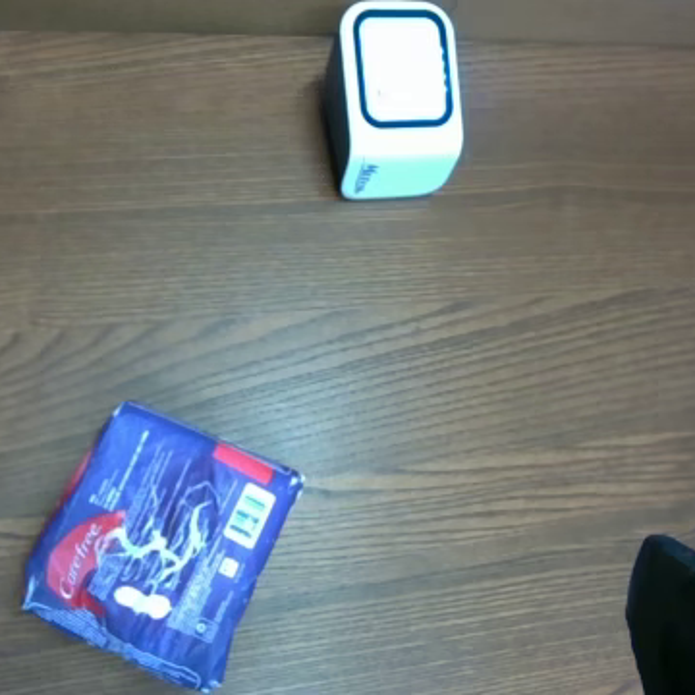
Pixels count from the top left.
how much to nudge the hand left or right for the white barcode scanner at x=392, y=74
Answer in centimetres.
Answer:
7.3cm to the right.
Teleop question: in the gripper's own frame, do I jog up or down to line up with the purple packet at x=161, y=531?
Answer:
Down.
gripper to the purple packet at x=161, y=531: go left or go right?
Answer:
Left.
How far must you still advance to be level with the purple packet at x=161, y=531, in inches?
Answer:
7.6in.
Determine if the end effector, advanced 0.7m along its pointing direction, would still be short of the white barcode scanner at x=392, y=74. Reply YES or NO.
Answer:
NO.
